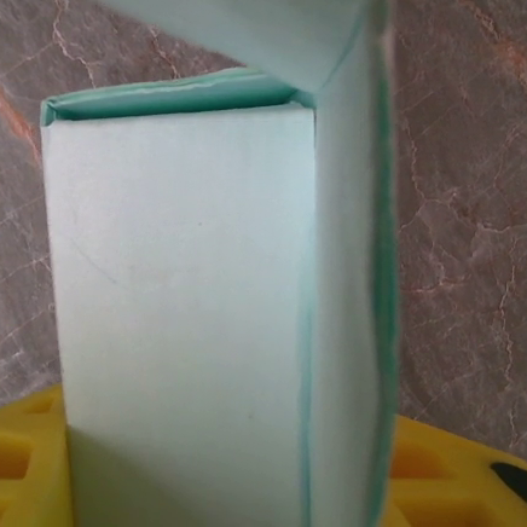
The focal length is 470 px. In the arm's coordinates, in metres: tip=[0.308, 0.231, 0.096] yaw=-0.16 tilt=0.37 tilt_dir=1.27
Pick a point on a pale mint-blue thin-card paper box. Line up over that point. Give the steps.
Pale mint-blue thin-card paper box: at (219, 203)
Going straight down, the gripper lands at: (203, 410)
Offset right in the image ≈ 0.000 m
Offset up in the image ≈ 0.042 m
Image right, in the arm's axes = (cos(yaw), sin(yaw)) = (cos(-0.16), sin(-0.16)) = (0.987, -0.159)
Image up, in the arm's axes = (-sin(yaw), cos(yaw)) = (0.159, 0.987)
Move = offset right · image right + offset up · image up = 0.000 · (0.987, -0.159) + 0.042 · (0.159, 0.987) = (0.007, 0.041) m
New position = tip + move = (0.308, 0.231) + (0.007, 0.041) = (0.315, 0.272) m
Length of the move = √(0.007² + 0.041²) = 0.042 m
Already lined up (within 0.02 m)? 0.042 ≥ 0.02, so no
